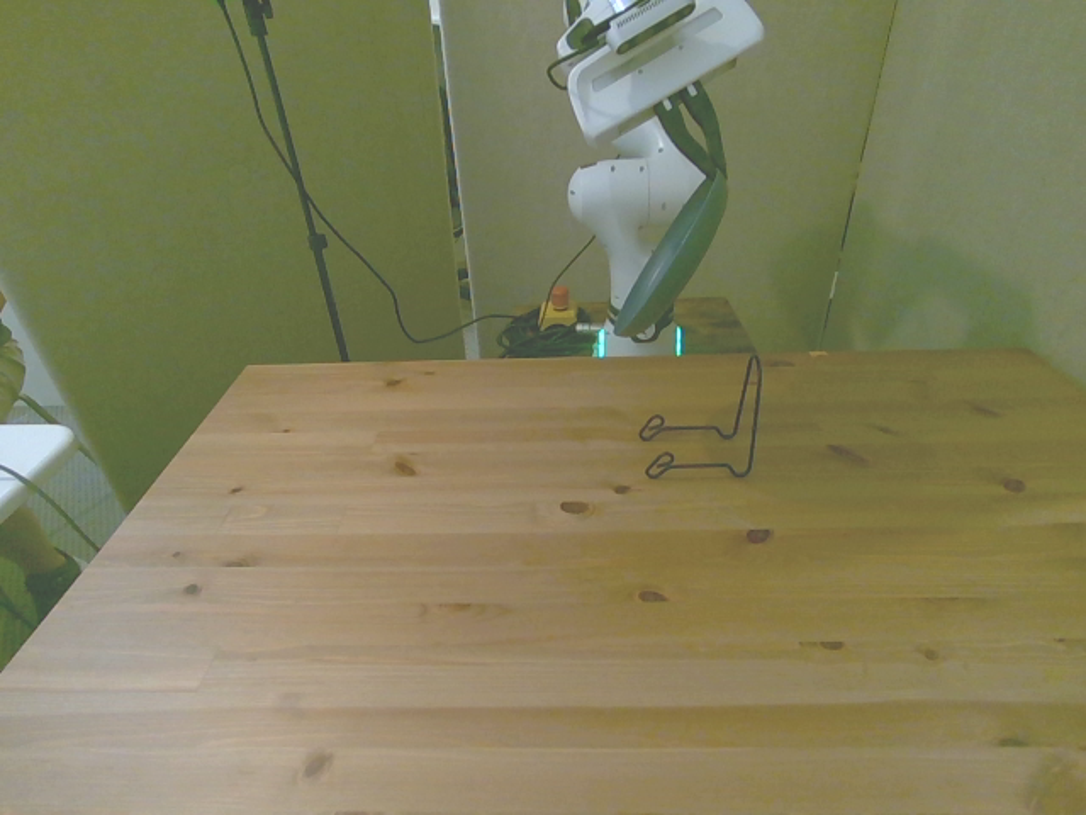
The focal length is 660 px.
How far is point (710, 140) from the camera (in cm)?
65.1
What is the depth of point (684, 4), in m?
0.650
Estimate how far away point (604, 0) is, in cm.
64.5
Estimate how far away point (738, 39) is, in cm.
64.1
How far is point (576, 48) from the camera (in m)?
0.662
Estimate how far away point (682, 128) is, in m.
0.656
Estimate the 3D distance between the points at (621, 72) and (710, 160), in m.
0.127
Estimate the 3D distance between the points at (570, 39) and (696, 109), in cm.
14.4
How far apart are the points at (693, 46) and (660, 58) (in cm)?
3.2
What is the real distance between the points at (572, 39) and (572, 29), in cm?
1.0
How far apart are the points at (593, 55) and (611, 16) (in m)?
0.038
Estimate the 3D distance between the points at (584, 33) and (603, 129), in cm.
9.1
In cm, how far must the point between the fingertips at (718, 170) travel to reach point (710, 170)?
1.1
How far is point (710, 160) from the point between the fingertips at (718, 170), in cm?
1.6
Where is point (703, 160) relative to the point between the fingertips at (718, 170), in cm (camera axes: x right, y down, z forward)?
-1.7, -0.7, -0.8
